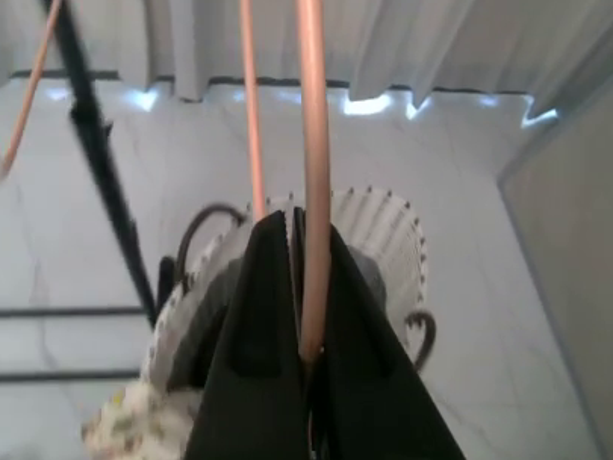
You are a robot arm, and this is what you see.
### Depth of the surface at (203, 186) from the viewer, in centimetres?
around 126 centimetres

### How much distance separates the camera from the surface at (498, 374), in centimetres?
around 116 centimetres

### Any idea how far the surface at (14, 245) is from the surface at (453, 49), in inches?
around 49 inches

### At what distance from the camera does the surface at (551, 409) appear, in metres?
around 1.14 metres

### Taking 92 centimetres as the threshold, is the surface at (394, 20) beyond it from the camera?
yes

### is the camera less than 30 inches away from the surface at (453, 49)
no

